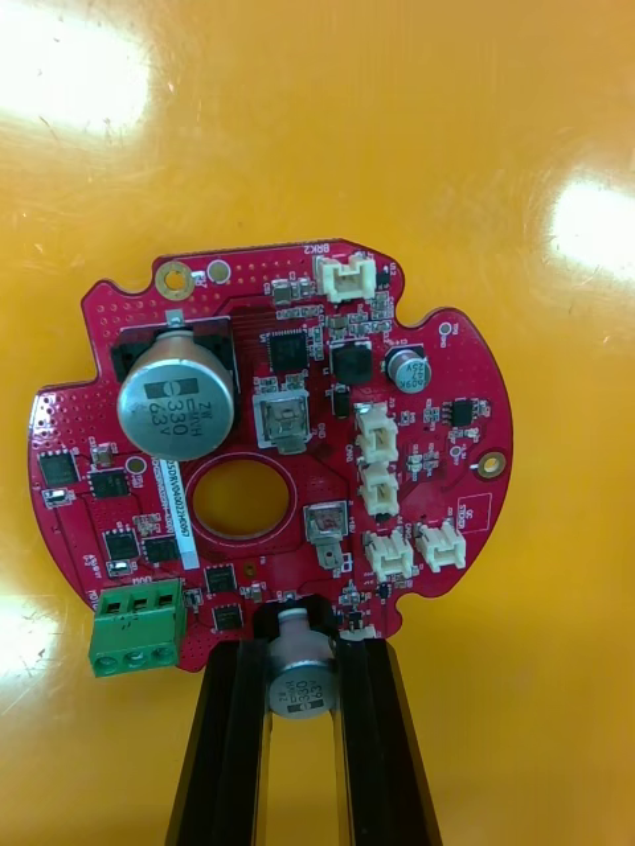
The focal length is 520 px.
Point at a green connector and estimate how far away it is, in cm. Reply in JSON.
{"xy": [148, 624], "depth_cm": 9.2}
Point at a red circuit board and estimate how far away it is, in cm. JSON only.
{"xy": [446, 473], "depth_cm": 10.2}
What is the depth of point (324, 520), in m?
0.10
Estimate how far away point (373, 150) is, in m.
0.10
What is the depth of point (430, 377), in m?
0.09
